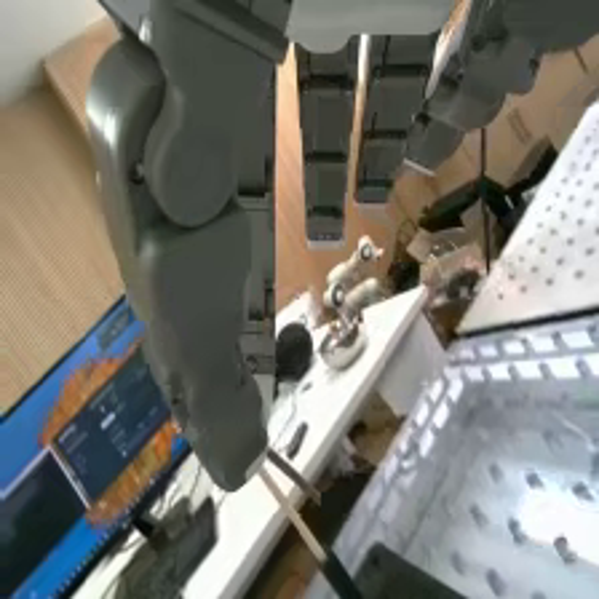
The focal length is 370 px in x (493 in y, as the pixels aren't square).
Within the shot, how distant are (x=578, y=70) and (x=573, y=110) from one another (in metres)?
0.175

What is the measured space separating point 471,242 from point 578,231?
2.070m

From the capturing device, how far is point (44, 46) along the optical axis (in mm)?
2210

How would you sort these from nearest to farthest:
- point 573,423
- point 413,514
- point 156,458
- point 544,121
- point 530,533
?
point 530,533, point 573,423, point 413,514, point 156,458, point 544,121

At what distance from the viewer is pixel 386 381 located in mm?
717

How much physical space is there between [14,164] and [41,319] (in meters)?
0.793

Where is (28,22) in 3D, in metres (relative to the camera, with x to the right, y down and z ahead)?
(-1.531, -1.154, 2.028)

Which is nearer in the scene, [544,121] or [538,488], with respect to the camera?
[538,488]

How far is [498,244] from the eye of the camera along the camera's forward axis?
7.392ft

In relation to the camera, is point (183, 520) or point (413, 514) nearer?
point (413, 514)

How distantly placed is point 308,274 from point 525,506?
278.5cm

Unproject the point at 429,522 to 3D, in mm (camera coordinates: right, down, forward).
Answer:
(85, 114, 246)

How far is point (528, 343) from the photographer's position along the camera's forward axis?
293 millimetres

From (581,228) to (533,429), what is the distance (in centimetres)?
20.1

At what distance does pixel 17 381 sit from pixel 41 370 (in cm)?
12.5

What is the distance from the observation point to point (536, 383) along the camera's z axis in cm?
25.9

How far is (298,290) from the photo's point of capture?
2.907 metres

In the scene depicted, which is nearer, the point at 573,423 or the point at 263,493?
the point at 573,423

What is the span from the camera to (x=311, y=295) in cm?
116.6

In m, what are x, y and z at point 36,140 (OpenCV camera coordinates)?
(-1.784, -0.794, 2.425)

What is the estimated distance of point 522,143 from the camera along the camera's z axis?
8.569 ft

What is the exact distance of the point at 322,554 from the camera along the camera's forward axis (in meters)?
0.215

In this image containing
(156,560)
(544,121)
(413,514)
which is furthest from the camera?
(544,121)
